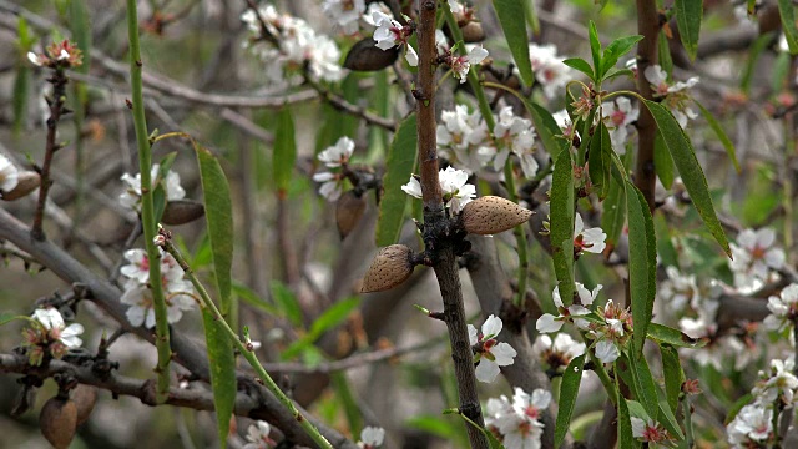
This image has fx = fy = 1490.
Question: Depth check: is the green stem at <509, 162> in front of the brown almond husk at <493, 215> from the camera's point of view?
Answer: No.

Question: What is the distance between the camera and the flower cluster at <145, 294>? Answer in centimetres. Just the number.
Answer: 85.1

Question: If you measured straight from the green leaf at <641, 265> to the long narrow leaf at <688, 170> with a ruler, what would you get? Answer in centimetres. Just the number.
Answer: 6.5

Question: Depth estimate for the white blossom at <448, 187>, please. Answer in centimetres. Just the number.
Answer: 70.7

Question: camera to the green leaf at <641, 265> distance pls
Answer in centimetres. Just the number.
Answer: 67.0

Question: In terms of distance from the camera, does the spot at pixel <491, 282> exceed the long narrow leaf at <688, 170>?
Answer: Yes.

